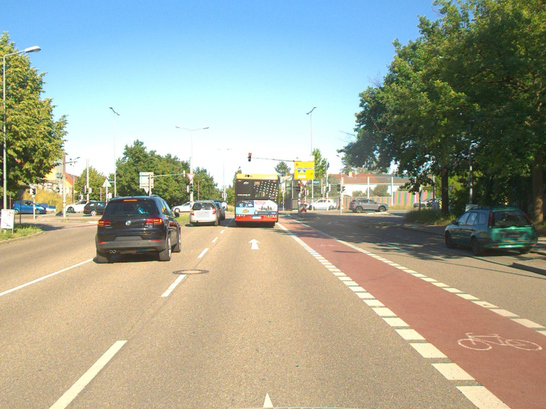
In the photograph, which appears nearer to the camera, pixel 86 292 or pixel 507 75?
pixel 86 292

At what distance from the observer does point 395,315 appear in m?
7.73

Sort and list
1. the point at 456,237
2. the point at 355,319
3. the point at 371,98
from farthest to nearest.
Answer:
1. the point at 371,98
2. the point at 456,237
3. the point at 355,319

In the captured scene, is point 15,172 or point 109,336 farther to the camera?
point 15,172

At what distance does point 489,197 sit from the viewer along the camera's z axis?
30976mm

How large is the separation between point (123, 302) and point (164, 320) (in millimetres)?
1710

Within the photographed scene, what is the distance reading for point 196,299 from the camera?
883cm

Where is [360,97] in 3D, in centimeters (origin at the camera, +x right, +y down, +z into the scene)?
(582, -681, 3683)

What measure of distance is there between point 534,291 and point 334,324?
4.94m

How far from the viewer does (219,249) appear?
58.6 feet

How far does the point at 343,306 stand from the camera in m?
8.36

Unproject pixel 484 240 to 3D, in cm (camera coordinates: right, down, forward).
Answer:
(637, 102, 1669)

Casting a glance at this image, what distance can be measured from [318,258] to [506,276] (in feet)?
16.5

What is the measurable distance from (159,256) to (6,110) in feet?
57.7

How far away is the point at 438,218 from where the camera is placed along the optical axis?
111ft

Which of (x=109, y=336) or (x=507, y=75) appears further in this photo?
(x=507, y=75)

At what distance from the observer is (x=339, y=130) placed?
3748 centimetres

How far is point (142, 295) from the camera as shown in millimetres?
9345

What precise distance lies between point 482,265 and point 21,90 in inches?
948

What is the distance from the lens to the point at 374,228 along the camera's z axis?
32861 mm

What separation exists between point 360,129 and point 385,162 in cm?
422

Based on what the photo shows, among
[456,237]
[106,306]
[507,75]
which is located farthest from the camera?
[507,75]

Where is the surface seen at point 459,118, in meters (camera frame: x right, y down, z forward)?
(7.70, -3.36, 22.85)
